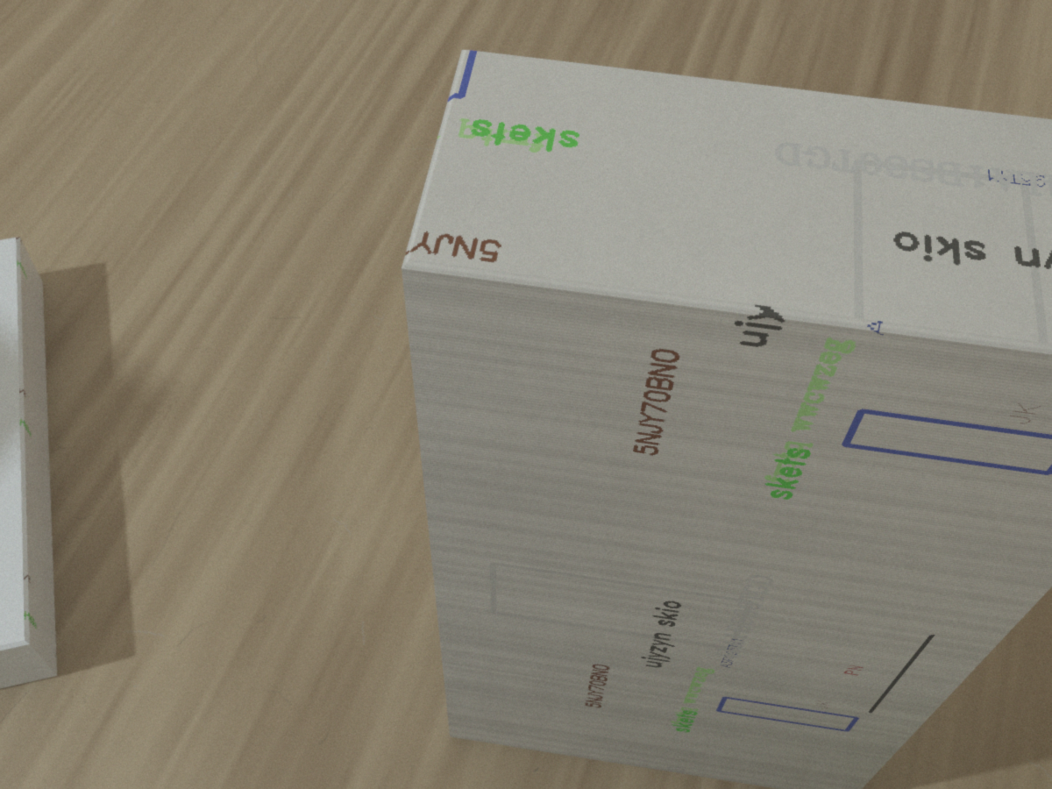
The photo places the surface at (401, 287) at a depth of 335 mm.
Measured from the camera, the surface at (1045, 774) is 261 mm away.
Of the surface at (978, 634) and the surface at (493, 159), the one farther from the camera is the surface at (978, 634).
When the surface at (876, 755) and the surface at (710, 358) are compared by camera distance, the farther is the surface at (876, 755).
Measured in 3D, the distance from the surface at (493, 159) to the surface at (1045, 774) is 207 mm.
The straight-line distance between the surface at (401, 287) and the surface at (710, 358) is 212 mm.
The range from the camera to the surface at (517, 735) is 254 mm.
